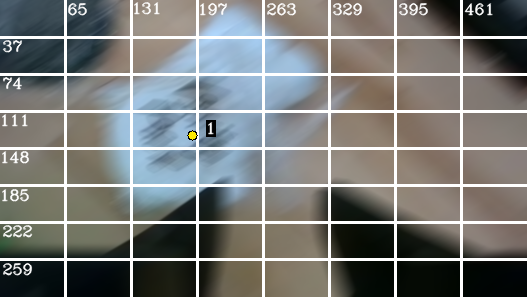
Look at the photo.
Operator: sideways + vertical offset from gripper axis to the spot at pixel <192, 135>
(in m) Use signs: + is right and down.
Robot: [-0.038, -0.008]
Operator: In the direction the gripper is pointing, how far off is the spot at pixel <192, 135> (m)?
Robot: 0.044
